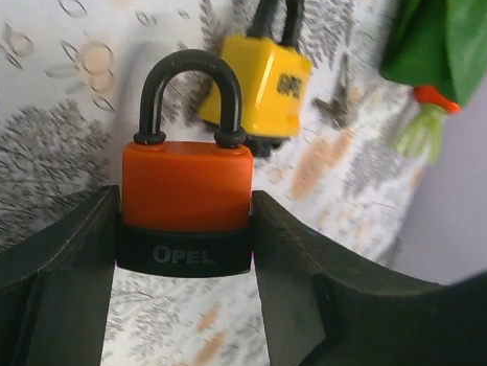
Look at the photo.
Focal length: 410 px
Question: Give your best guess for how wide the padlock at pixel column 186, row 190 is. I need it in centimetres.
Answer: 4.0 cm

Question: What depth does the camera see the black shackle at pixel column 190, row 60 at, in centimetres?
Answer: 12.5 cm

Question: Compute the real length of the padlock at pixel column 186, row 190. I need it in centimetres.
Answer: 7.1 cm

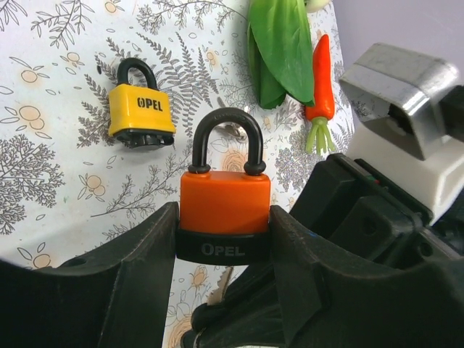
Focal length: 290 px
Question: What depth does the camera see the padlock at pixel column 139, row 109 at, in centimetres?
Answer: 20.6 cm

